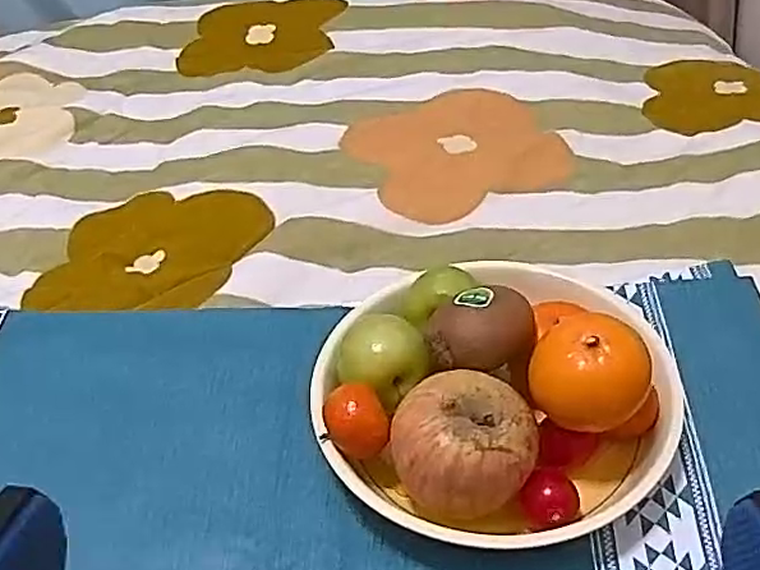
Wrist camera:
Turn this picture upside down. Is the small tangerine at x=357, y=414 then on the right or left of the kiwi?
right
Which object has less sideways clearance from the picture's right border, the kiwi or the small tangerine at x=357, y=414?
the kiwi
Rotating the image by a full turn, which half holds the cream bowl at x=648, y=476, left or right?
right
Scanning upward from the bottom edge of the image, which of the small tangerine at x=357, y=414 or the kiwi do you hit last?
the kiwi
